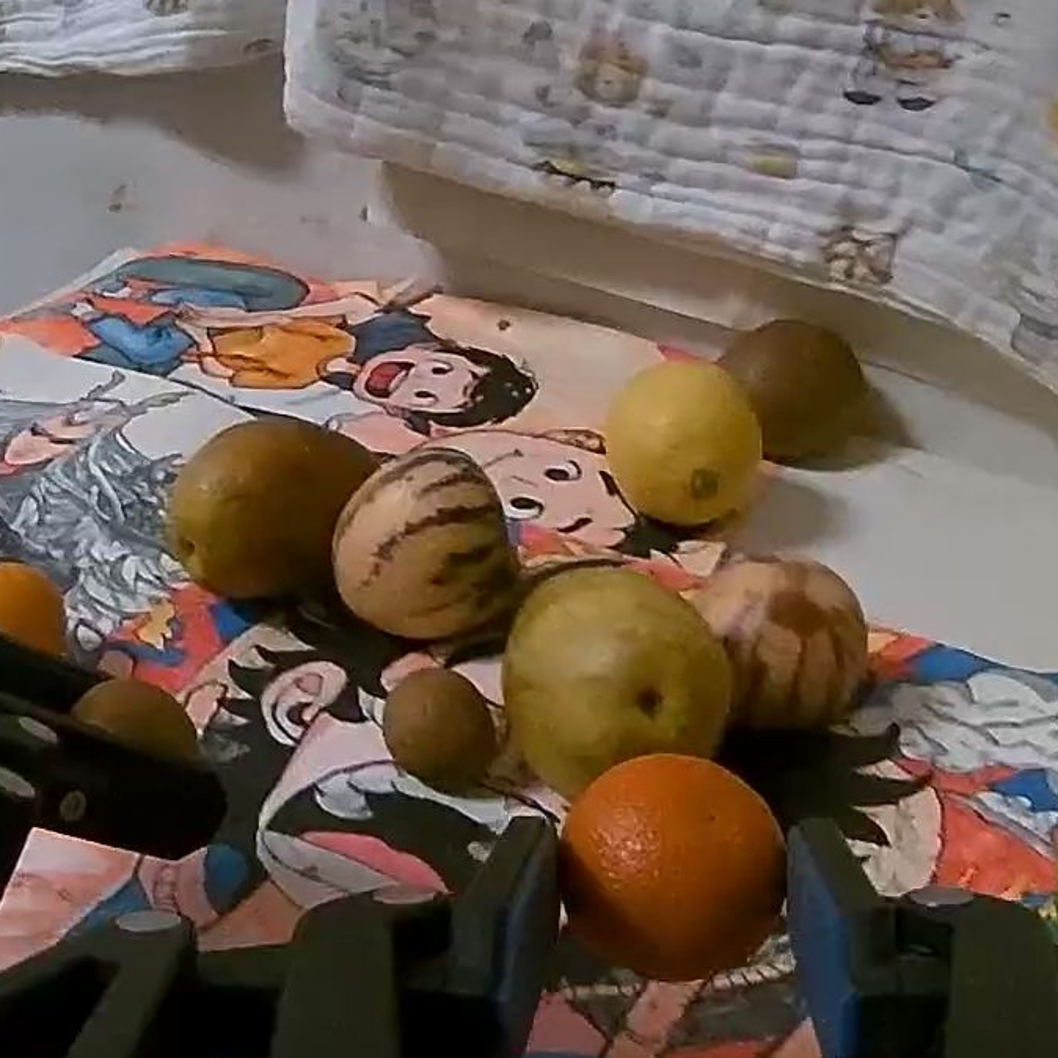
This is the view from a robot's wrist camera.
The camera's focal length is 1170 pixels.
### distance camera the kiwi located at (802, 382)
45.6 centimetres

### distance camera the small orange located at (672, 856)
13.8 centimetres

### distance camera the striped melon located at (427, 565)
30.3 centimetres

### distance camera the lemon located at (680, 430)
38.5 centimetres

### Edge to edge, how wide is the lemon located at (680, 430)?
5.3 centimetres

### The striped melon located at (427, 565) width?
4.9 centimetres

